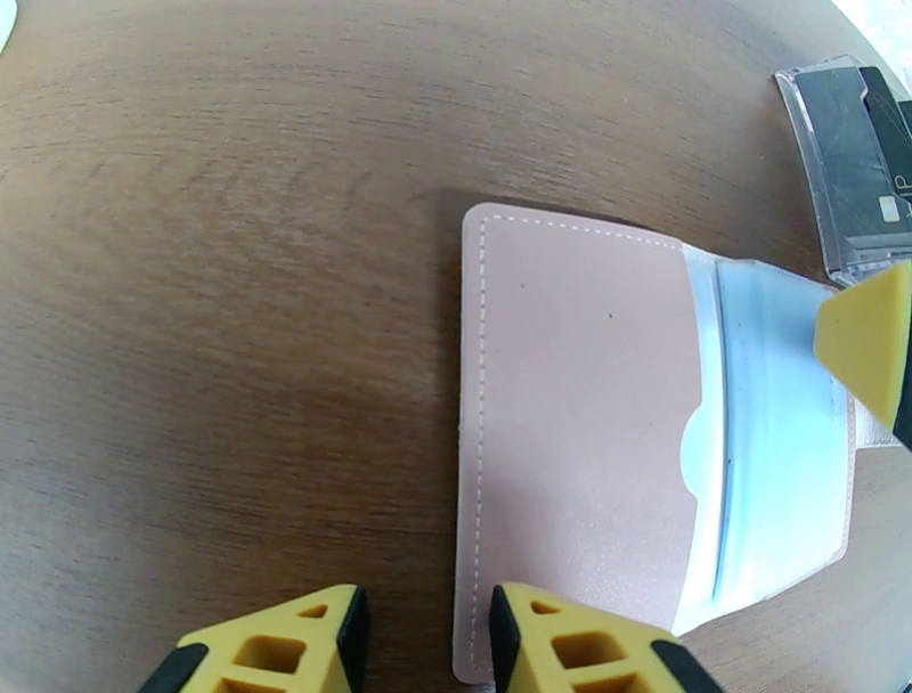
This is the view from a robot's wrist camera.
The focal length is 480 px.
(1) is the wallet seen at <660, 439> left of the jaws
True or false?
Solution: false
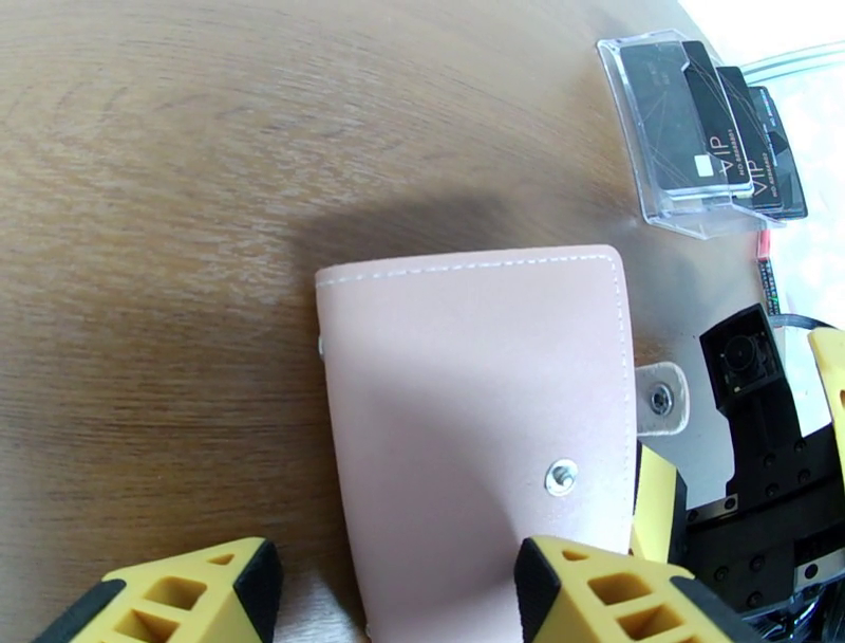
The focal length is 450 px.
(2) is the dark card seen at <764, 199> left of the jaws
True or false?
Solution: false
